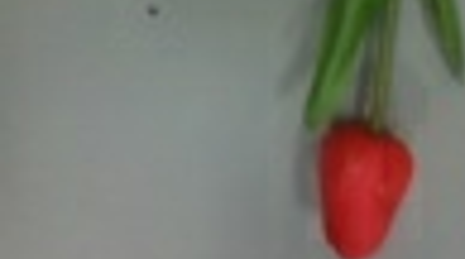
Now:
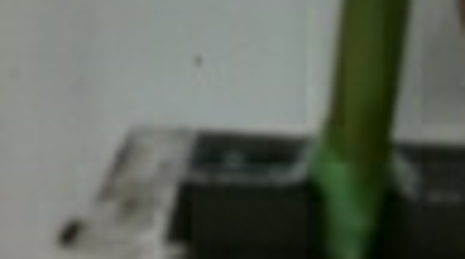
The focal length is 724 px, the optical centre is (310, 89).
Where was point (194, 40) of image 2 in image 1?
out of view
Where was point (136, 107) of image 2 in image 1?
out of view
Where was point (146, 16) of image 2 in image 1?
out of view
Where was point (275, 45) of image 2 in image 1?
out of view
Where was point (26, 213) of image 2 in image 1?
out of view
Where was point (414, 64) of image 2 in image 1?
out of view
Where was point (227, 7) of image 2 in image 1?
out of view
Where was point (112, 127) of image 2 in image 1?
out of view
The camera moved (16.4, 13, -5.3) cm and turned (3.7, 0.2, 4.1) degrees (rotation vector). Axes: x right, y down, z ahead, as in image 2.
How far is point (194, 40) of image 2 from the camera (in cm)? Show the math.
Match in image 1: out of view, so can't triangulate
Estimated depth ≈ 35.0 cm
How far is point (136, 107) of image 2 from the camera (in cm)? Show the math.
Match in image 1: out of view, so can't triangulate
Estimated depth ≈ 36.3 cm
